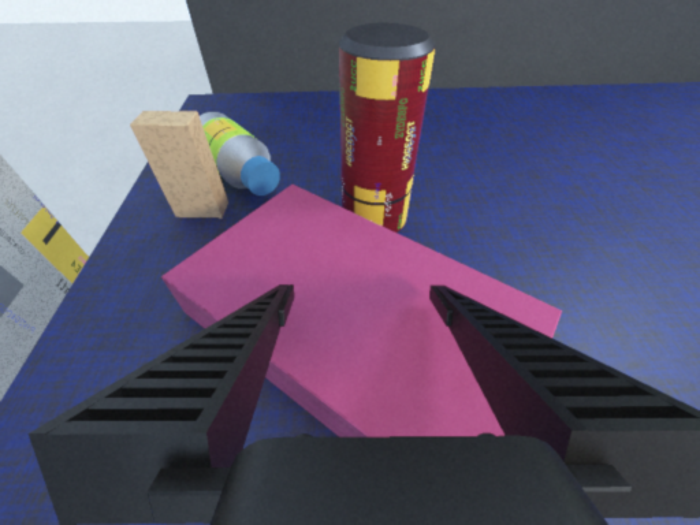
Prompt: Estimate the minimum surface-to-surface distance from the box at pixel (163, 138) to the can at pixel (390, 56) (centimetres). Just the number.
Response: 10

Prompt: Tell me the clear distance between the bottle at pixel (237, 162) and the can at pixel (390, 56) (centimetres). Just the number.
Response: 6

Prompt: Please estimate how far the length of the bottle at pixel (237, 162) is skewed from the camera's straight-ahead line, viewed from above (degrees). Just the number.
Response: 41

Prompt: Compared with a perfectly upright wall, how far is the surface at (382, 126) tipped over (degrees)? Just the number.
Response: 0

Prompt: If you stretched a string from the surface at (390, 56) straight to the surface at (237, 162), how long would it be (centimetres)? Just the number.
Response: 16

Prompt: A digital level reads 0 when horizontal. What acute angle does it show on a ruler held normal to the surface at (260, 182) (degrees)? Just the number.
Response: 0

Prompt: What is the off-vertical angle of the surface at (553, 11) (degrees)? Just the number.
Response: 0

